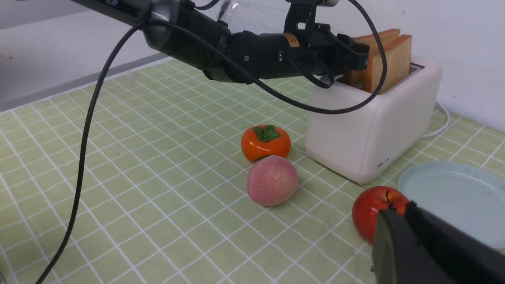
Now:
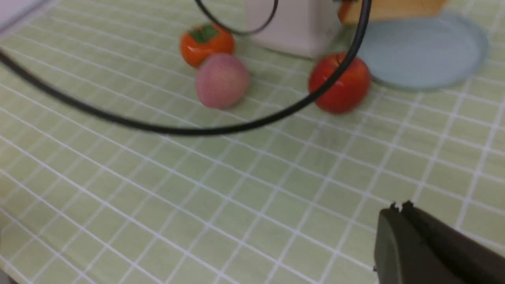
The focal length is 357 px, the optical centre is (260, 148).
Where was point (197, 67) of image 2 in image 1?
[253, 161]
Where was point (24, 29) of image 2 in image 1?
[110, 84]
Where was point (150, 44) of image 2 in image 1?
[214, 128]
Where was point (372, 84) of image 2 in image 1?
hidden
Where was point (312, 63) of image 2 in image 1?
[359, 188]
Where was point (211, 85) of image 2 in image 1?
[263, 183]
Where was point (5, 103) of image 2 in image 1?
[72, 143]
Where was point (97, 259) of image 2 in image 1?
out of view
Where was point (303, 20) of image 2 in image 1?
[361, 150]
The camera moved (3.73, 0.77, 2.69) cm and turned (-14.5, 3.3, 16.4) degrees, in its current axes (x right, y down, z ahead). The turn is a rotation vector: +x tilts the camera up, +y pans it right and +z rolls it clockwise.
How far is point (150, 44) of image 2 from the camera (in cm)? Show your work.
Match in image 1: (214, 128)
Lens distortion: small
With the camera's turn undone = (214, 128) rotated by (14.5, -3.3, -16.4) degrees = (173, 53)
Parallax in x = 173 - 150 = 23 px
Pixels from centre = 173 - 260 = -87 px
Depth = (focal length * move right - pixels from centre * move ahead) / parallax = (357 * 3.73 - (-87) * 2.69) / 23 = (1331.61 - (-234.03)) / 23 = 1565.64 / 23 = 68.1 cm
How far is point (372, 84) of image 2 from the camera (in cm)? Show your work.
Match in image 1: hidden, so can't triangulate
Depth by eye ~ 50.7 cm
